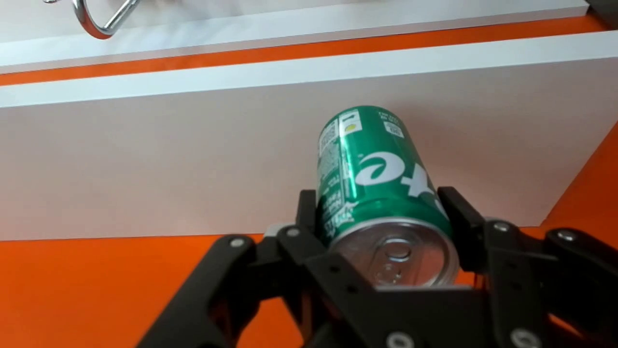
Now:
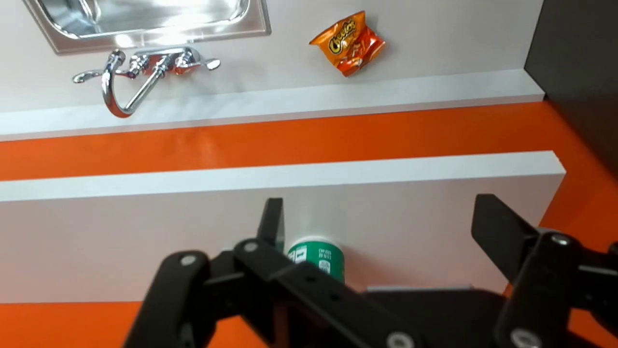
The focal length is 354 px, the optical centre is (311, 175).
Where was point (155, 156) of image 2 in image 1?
hidden
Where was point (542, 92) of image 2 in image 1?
[587, 4]
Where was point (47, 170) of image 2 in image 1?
hidden
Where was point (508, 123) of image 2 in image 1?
hidden
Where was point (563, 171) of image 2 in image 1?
out of view
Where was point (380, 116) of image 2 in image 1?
[396, 38]
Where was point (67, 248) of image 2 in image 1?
[36, 175]
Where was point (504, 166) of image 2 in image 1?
[582, 49]
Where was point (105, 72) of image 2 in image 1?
out of view
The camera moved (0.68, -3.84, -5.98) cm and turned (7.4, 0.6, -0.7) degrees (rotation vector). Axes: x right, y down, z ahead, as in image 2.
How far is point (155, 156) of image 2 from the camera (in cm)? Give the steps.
In image 1: hidden, so can't triangulate
Estimated depth ≈ 69.3 cm
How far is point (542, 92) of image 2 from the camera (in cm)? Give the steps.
In image 1: (587, 4)
Lens distortion: small
With the camera's turn undone = (587, 4) rotated by (-7.4, -0.6, 0.7) degrees = (569, 62)
Disparity in y = 62 - 92 = -30 px
Pixels from centre = 62 - 175 = -113 px
Depth = (focal length * move down - pixels from centre * move ahead) / disparity = (354 * (-3.84) - (-113) * (-5.98)) / (-30) = (-1359.36 - 675.74) / (-30) = -2035.1 / (-30) = 67.8 cm
